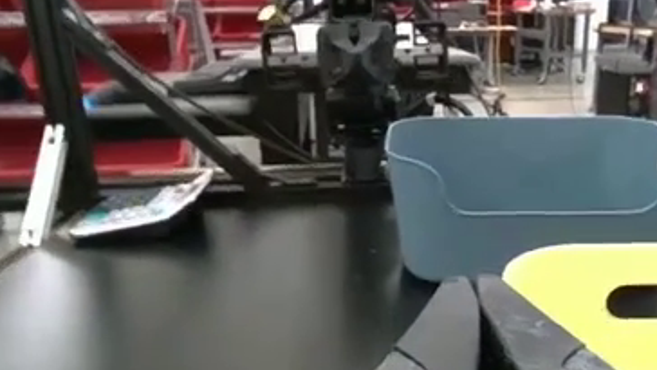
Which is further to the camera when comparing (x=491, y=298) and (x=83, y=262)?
(x=83, y=262)

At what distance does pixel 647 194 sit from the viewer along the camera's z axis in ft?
1.890

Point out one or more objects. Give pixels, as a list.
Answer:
- blue bin [547, 210]

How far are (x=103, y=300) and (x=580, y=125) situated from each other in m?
0.531

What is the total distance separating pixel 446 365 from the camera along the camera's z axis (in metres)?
0.068

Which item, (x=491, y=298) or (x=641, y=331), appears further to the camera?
(x=641, y=331)

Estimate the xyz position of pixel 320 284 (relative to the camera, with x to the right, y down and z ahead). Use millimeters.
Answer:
(-6, 100, 592)

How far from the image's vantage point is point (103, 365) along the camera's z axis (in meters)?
0.484

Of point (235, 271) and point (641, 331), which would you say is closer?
point (641, 331)

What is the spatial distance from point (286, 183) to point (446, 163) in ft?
0.832

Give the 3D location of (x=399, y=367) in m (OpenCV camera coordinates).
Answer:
(0.009, 0.022, 0.068)

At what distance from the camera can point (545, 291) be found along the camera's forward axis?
315 mm

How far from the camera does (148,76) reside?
851 mm

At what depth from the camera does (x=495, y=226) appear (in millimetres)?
523

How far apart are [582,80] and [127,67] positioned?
4.958 m

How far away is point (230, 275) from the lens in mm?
627

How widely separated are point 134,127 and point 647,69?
3959 millimetres

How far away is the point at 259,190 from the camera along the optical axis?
0.837 m
